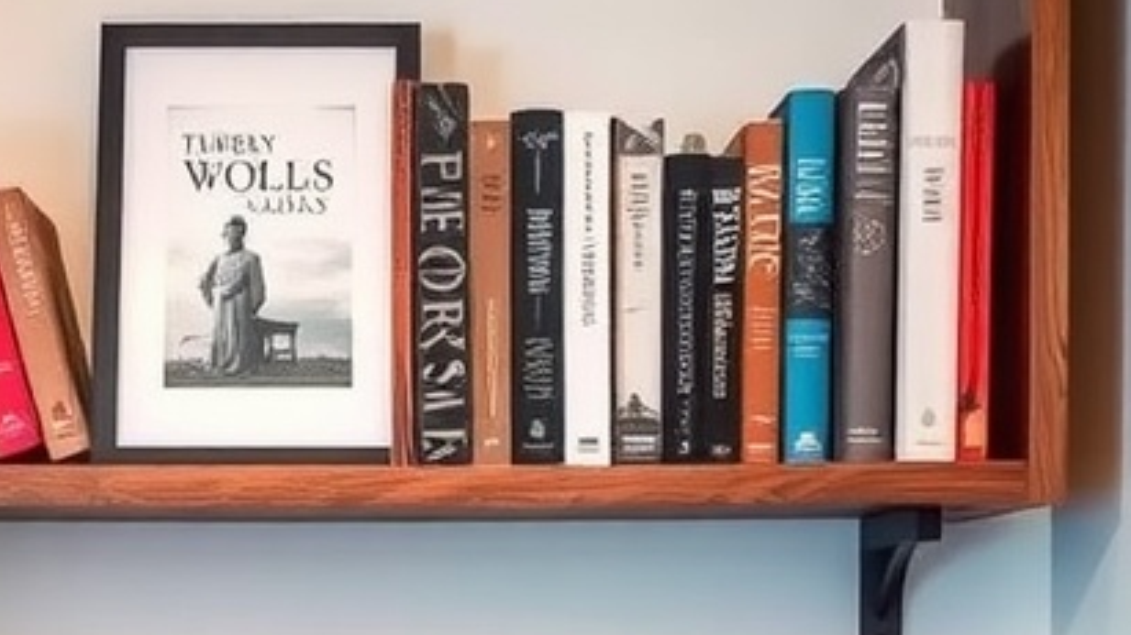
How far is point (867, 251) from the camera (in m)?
1.499
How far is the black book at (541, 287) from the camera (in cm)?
150.3
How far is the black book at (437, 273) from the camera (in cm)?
149.7
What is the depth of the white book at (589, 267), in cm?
150.3
